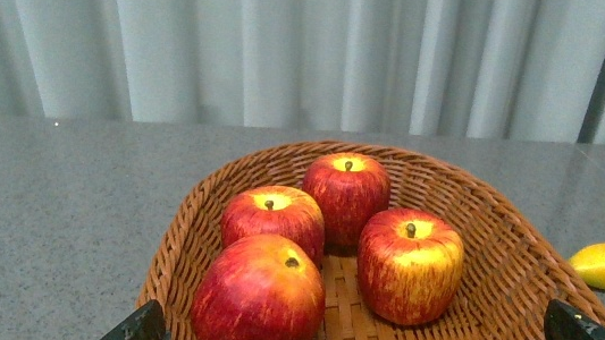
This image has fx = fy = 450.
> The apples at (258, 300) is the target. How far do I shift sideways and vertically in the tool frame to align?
left 3.2 cm, down 7.9 cm
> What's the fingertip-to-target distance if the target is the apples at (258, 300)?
approximately 12.6 cm
